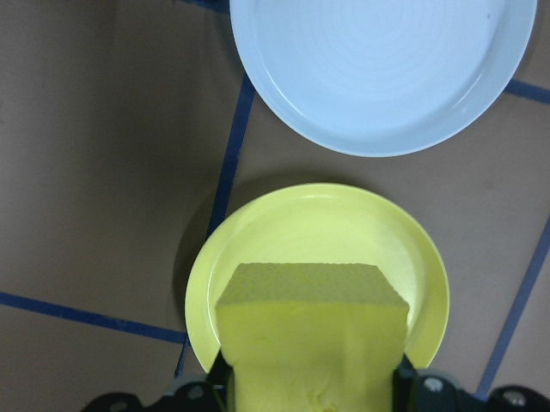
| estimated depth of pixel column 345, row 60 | 273 mm |
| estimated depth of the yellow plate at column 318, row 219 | 296 mm |
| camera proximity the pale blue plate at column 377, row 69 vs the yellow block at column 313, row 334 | the yellow block |
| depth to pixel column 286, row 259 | 303 mm |
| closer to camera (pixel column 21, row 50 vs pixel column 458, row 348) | pixel column 21, row 50 |
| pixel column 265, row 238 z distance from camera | 299 mm |
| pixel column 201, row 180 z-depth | 290 mm |
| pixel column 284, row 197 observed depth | 288 mm |
